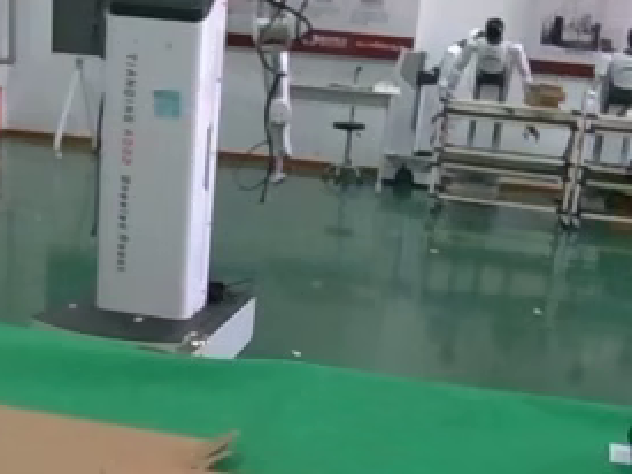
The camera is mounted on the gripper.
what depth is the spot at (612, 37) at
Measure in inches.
Around 256.9 in.
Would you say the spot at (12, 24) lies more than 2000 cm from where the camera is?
Nope.
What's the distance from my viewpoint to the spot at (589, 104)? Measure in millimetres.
Around 6329 mm.
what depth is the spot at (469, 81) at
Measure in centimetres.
Around 645.2 cm.
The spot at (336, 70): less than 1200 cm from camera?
Yep.
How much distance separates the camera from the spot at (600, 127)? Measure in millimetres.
Around 6125 mm.
